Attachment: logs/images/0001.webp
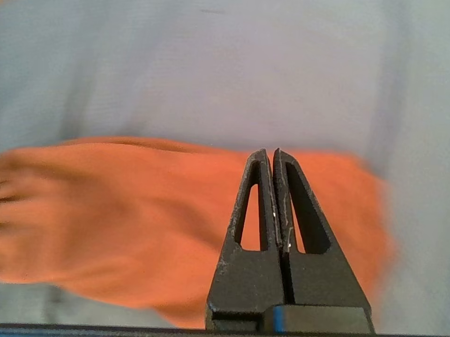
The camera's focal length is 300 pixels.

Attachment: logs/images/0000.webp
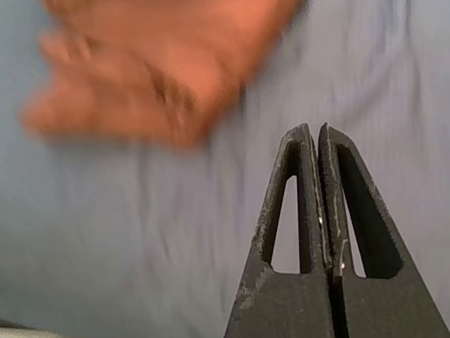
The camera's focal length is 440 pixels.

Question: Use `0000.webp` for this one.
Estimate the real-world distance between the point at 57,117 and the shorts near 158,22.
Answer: 4.3 in or so.

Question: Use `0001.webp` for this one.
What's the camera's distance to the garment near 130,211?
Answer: Depth: 13.6 in.

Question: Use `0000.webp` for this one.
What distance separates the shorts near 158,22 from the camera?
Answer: It's roughly 14.4 in from the lens.

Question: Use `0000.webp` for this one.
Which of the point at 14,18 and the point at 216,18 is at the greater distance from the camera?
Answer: That would be the point at 14,18.

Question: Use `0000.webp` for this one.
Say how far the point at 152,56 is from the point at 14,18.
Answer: Somewhere around 6.5 in.

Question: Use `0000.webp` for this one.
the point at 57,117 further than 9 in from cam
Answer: Yep.

